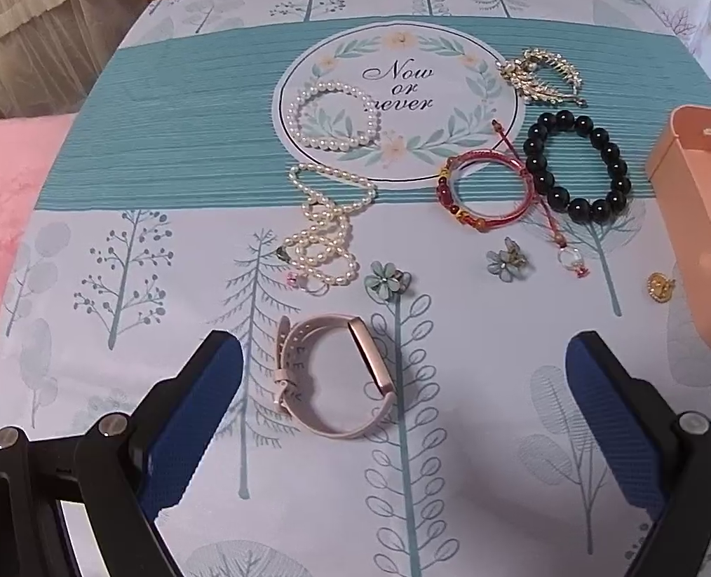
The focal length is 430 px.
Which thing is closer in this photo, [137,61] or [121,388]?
[121,388]

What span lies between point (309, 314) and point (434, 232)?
90mm

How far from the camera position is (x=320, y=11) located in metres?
0.378

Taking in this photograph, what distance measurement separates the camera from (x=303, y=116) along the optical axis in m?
0.314

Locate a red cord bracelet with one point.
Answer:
(484,189)

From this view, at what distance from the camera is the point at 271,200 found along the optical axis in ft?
0.929

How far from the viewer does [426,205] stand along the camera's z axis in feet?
0.879

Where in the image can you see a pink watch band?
[340, 375]

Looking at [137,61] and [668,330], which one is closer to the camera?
[668,330]

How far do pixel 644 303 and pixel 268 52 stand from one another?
1.231 ft

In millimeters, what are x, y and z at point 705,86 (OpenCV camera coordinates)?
(352, -189, 292)

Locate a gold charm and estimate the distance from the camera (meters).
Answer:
(660, 287), 0.220 meters

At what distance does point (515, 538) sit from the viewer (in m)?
0.184

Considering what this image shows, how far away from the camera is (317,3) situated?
0.388m

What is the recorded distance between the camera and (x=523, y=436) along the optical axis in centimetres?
20.5

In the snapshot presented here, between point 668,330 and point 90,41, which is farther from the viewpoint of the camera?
point 90,41

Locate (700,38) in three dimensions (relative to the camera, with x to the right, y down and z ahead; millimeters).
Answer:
(496, -340, 393)

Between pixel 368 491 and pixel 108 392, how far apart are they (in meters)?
0.167

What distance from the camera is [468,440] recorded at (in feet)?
0.683

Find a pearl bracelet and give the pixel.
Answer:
(334, 117)

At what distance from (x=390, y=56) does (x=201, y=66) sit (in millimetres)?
185

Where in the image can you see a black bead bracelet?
(578, 173)

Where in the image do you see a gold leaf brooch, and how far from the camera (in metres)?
(543, 77), 0.308 metres
